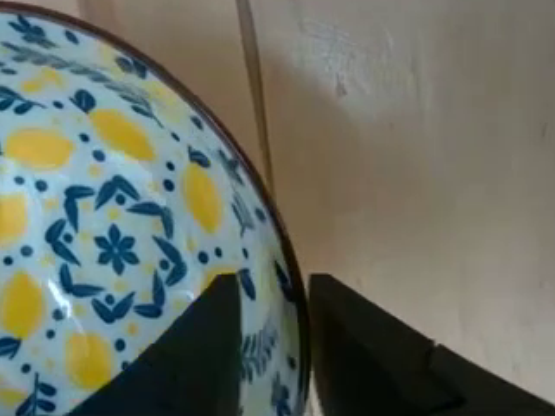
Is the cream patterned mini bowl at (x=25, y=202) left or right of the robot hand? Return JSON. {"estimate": "left"}
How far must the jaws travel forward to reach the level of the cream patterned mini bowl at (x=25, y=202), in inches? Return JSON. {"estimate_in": 1.9}
